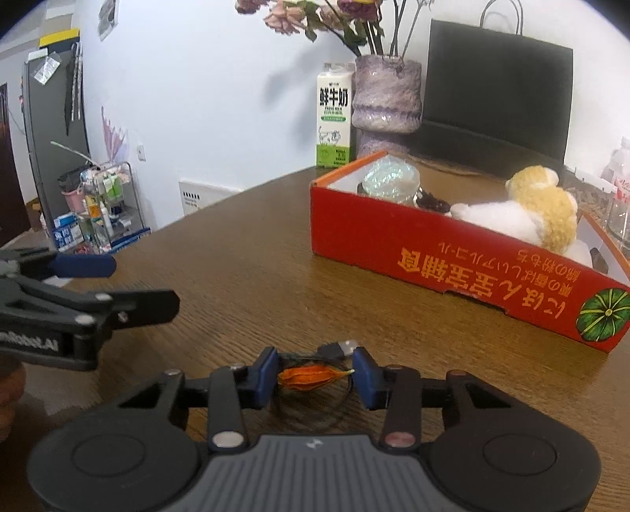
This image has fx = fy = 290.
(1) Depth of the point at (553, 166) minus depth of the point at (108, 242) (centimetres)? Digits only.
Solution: -109.2
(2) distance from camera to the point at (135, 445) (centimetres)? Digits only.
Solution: 4.6
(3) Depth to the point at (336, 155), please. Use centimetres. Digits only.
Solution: 57.8
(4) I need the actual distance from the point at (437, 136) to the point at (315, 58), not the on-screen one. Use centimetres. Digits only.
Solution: 39.3
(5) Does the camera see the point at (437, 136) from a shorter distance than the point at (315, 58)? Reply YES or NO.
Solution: YES
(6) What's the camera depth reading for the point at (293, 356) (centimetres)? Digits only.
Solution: 17.7
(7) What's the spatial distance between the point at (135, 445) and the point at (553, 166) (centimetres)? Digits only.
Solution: 54.8
